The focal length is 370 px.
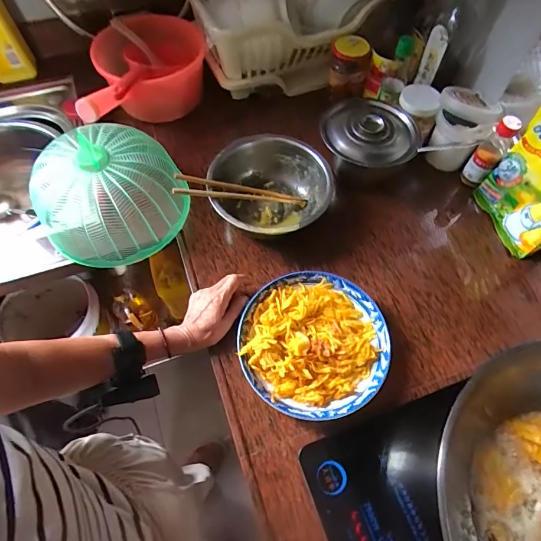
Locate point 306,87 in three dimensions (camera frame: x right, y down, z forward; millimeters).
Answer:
(78, -392, 789)

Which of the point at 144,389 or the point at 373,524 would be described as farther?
the point at 144,389

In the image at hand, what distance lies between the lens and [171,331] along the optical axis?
1.694 feet

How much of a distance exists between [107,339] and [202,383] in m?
1.82

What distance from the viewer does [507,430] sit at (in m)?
0.44

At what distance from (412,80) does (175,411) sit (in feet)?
6.66

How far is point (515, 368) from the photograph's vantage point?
1.281 ft

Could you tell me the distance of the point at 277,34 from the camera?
2.154 ft

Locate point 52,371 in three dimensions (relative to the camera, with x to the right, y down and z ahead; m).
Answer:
(-0.234, 0.109, 0.394)

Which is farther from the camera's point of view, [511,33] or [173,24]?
[173,24]

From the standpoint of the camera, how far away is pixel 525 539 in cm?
39.0

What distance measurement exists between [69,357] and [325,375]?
314mm

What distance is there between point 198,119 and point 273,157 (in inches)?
8.83

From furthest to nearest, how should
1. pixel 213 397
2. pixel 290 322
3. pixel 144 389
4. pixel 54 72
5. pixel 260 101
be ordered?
pixel 213 397 > pixel 54 72 > pixel 260 101 > pixel 290 322 > pixel 144 389

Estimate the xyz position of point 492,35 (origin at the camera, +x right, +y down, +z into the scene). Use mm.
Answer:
(359, -380, 592)

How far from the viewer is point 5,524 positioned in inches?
7.81

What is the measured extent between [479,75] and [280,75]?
15.04 inches

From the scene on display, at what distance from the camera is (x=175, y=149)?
0.78m

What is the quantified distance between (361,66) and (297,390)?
60.5 centimetres

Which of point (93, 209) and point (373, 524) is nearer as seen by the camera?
point (373, 524)

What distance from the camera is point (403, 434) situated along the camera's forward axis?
47.9cm

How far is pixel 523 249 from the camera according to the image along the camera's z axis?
2.009 feet

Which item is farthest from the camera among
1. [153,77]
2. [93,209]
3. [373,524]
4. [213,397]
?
[213,397]
